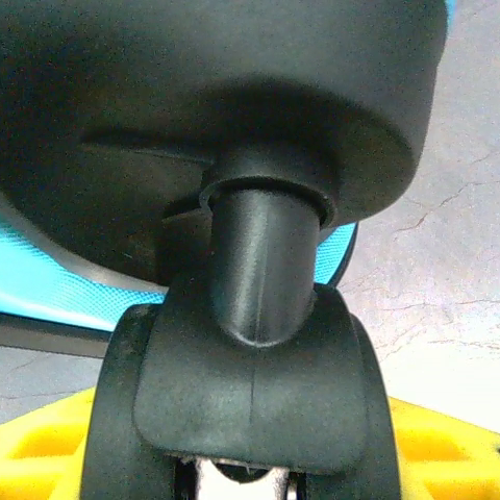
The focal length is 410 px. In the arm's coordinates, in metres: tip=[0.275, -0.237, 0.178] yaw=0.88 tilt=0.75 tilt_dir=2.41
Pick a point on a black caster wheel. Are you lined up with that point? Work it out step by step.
Black caster wheel: at (241, 396)
Spot straight below the gripper: (225, 387)
Gap right in the image ≈ -0.002 m
Gap up in the image ≈ 0.004 m
Image right, in the arm's axes = (cos(yaw), sin(yaw)) = (cos(0.88), sin(0.88)) = (0.637, 0.771)
Image up, in the arm's axes = (-sin(yaw), cos(yaw)) = (-0.771, 0.637)
Move = gap right × image right + gap up × image up = -0.002 × (0.637, 0.771) + 0.004 × (-0.771, 0.637) = (-0.004, 0.001) m
New position = tip + move = (0.275, -0.237) + (-0.004, 0.001) = (0.271, -0.236) m
Distance to move = √((-0.004)² + 0.001²) = 0.004 m
Lined up (within 0.02 m)? 0.004 < 0.02, so yes
